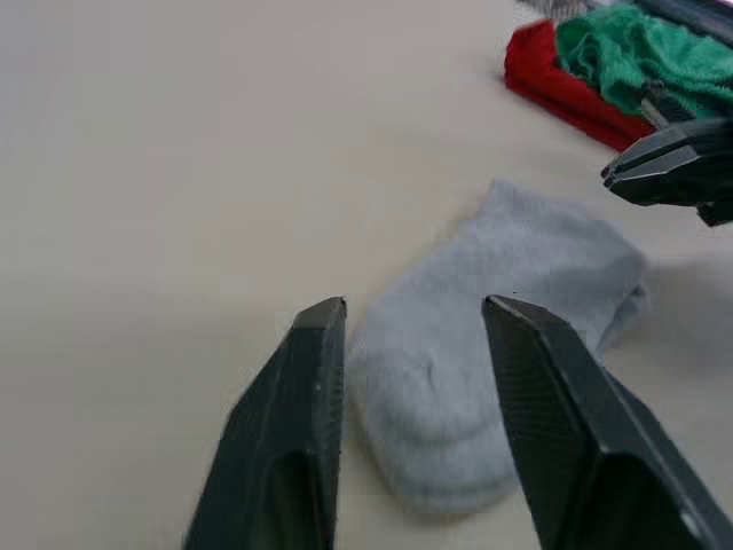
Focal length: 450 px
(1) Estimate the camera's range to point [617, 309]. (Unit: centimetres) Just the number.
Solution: 21.1
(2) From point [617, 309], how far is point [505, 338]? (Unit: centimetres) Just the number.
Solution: 15.6
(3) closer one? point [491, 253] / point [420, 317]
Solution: point [420, 317]
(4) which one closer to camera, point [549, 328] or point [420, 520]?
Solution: point [549, 328]
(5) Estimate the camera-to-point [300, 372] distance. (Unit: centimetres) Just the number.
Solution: 6.8
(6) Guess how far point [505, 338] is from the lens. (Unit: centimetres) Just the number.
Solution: 8.5
